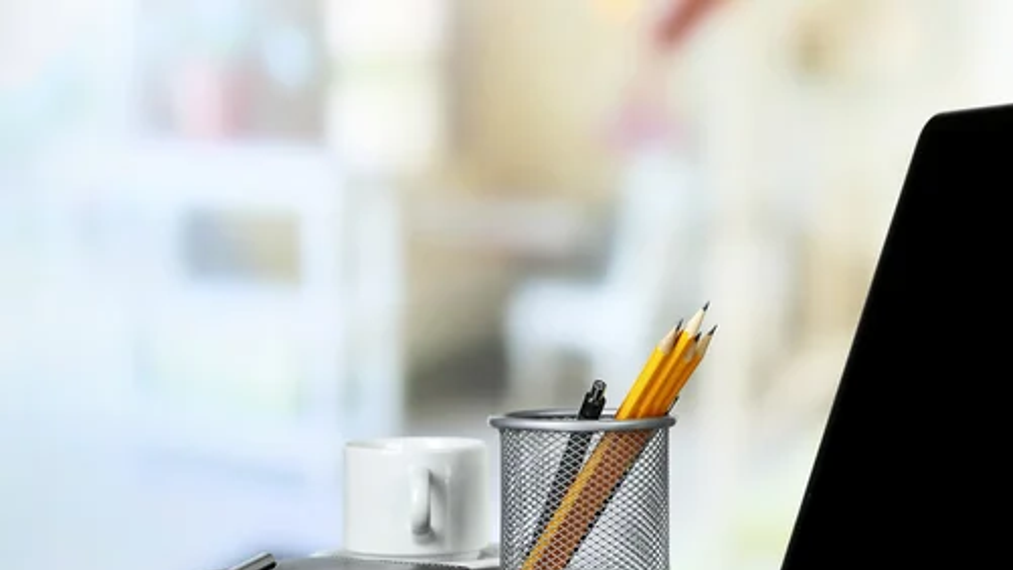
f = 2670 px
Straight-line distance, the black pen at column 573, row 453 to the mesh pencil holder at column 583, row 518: 0.1 feet.
